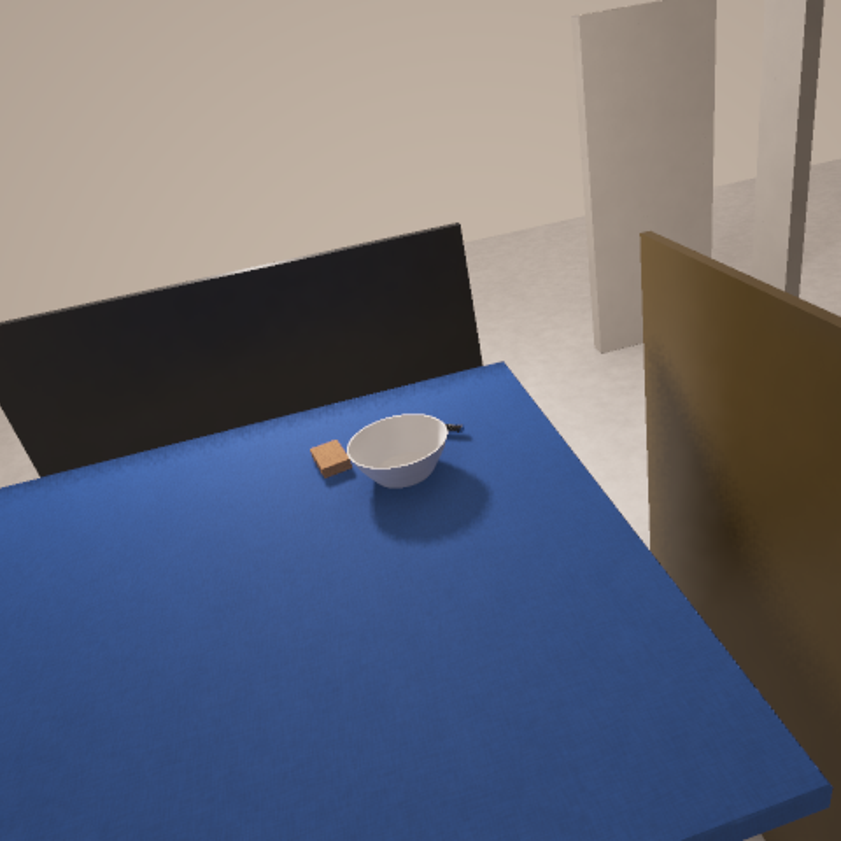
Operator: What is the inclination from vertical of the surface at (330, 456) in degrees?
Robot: 88
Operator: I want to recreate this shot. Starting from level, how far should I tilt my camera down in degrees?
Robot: 29
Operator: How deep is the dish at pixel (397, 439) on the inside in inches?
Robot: 1.9
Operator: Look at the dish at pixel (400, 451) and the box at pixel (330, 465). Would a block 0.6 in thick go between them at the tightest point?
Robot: Yes.
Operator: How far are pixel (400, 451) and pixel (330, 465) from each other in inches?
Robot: 4.1
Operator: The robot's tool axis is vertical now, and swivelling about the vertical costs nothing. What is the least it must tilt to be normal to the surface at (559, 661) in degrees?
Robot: 0
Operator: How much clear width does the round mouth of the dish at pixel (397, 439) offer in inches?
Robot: 5.4
